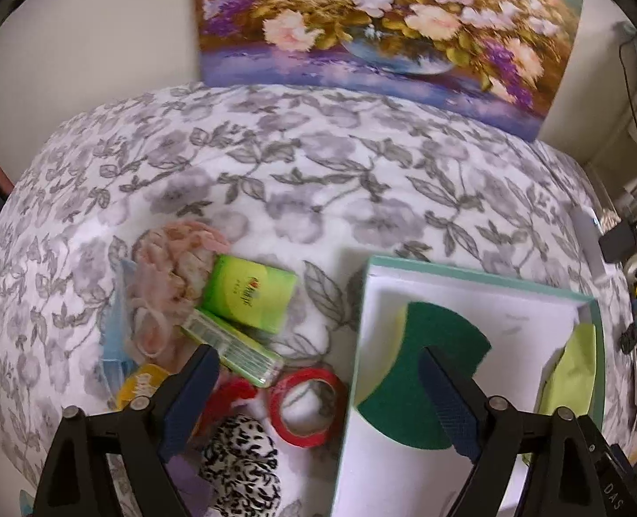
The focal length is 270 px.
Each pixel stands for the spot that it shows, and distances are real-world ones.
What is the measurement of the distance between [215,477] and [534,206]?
0.435m

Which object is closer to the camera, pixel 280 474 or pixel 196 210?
pixel 280 474

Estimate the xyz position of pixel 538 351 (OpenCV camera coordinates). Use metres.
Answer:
(0.214, 0.086, 0.185)

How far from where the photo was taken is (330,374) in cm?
17.0

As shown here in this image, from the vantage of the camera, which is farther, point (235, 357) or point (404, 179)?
point (404, 179)

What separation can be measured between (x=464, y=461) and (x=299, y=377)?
6.04 inches

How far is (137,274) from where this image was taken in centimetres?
15.1

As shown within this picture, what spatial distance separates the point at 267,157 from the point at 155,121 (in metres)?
0.236

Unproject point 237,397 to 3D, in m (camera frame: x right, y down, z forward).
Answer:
(-0.054, 0.092, 0.156)

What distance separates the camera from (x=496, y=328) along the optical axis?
7.71 inches

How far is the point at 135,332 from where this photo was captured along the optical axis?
0.126 metres

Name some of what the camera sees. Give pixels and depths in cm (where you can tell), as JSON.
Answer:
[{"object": "pink scrunchie", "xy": [173, 276]}, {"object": "flower painting", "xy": [384, 34]}, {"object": "red tape roll", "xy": [307, 407], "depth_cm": 17.1}, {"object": "lime cloth", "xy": [573, 377]}, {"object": "black-and-white spotted fabric", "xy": [244, 469], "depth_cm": 11.9}]

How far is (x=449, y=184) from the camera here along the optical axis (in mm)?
272

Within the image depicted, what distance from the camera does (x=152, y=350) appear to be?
12.9 cm

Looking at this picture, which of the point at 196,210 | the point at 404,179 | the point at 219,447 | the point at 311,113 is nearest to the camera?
the point at 219,447

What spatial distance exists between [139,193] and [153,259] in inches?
5.47

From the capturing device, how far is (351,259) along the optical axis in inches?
8.89

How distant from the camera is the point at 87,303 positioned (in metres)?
0.196
